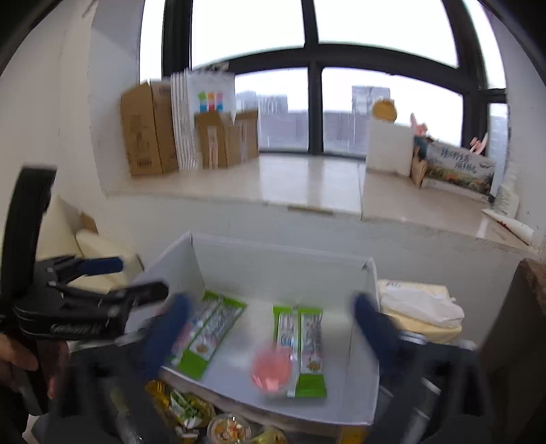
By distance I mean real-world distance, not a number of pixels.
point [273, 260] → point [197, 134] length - 0.616 meters
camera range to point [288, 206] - 0.393 meters
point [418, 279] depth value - 0.349 meters
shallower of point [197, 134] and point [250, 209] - point [250, 209]
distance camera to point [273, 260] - 0.301 meters
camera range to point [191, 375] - 0.219 meters
